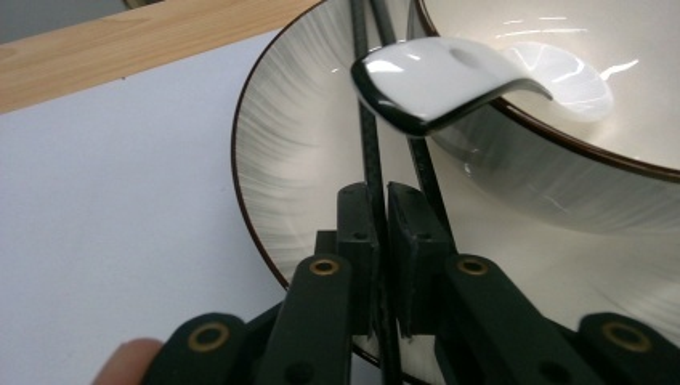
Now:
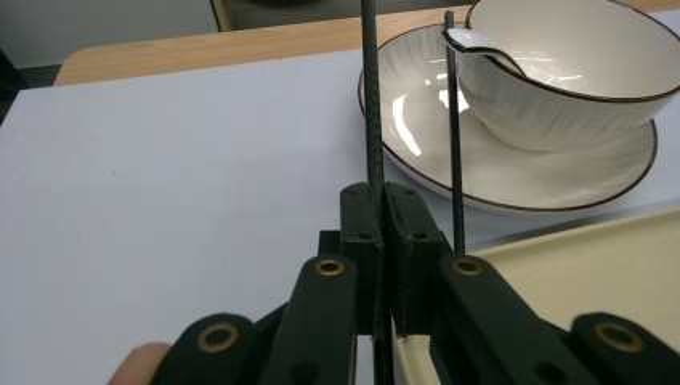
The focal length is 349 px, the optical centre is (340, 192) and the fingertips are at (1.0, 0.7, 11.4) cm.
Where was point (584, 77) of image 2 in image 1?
[644, 65]
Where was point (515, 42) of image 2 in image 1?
[507, 7]
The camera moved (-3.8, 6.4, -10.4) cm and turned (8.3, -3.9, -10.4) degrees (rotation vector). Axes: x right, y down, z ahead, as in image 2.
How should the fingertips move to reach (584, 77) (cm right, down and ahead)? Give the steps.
Same point in image 1: (644, 65)
Lens distortion: small
Without the rotation = (644, 65) rotated by (-8.3, 3.9, 10.4) degrees = (692, 173)
Shift in x = 692 - 584 = 108 px
Pixels from centre = 692 - 340 = 352 px
Depth = (focal length * move right - pixels from centre * move ahead) / shift = (349 * (-3.8) - 352 * (-10.4)) / 108 = (-1326.2 - (-3660.8)) / 108 = 2334.6 / 108 = 21.6 cm
Right of the camera ~ 15.3 cm
Down from the camera ~ -7.2 cm
From the fingertips = (right, down, depth) - fingertips = (15.3, -7.2, 21.6) - (1.0, 0.7, 11.4) = (14.3, -7.9, 10.2) cm
If I closed now, would that point be between the fingertips? no
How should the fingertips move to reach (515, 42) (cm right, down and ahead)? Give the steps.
Same point in image 1: (507, 7)
Lens distortion: small
Without the rotation = (507, 7) rotated by (-8.3, 3.9, 10.4) degrees = (552, 95)
Shift in y = 95 - 42 = 53 px
Pixels from centre = 95 - 192 = -97 px
Depth = (focal length * move down - pixels from centre * move ahead) / shift = (349 * 6.4 - (-97) * (-10.4)) / 53 = (2233.6 - 1008.8) / 53 = 1224.8 / 53 = 23.1 cm
Right of the camera ~ 11.8 cm
Down from the camera ~ -10.0 cm
From the fingertips = (right, down, depth) - fingertips = (11.8, -10.0, 23.1) - (1.0, 0.7, 11.4) = (10.8, -10.7, 11.7) cm
If I closed now, would that point be between the fingertips? no
